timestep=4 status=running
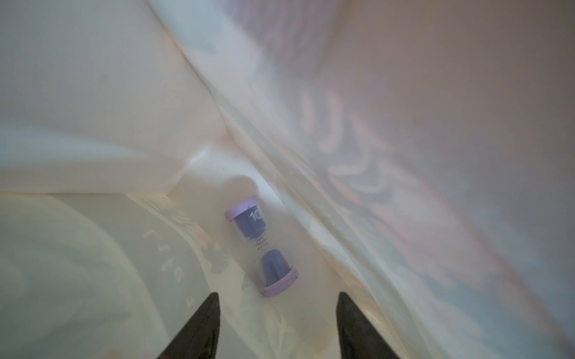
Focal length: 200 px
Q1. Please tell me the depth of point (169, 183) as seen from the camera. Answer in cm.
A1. Approximately 23.7 cm.

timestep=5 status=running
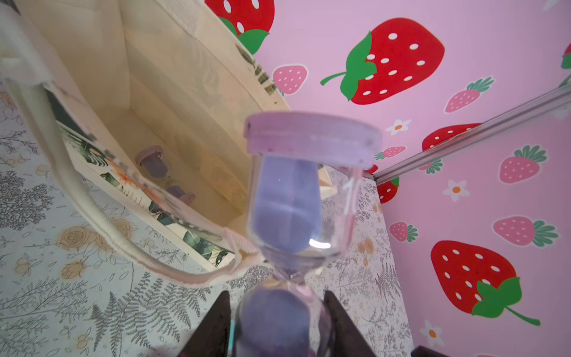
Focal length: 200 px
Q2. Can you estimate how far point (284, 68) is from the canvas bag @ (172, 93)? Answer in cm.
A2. approx 21.1 cm

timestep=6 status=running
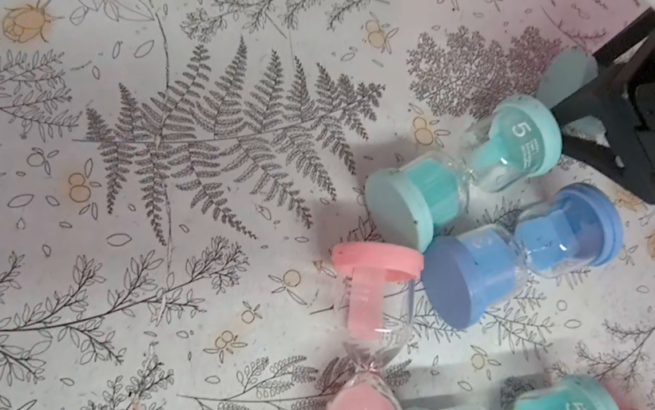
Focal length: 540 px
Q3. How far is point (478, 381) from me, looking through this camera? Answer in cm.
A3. Close to 27.7 cm.

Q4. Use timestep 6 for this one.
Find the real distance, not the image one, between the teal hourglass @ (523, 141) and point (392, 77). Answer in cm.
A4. Roughly 8.1 cm in a straight line.

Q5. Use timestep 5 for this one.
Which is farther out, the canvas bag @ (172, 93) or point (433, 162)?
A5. It's point (433, 162).

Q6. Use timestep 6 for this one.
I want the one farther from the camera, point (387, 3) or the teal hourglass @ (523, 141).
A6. Point (387, 3).

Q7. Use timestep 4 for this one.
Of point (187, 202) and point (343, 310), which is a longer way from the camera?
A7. My answer is point (187, 202).

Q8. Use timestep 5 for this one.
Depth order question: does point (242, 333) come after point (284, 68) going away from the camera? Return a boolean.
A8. False

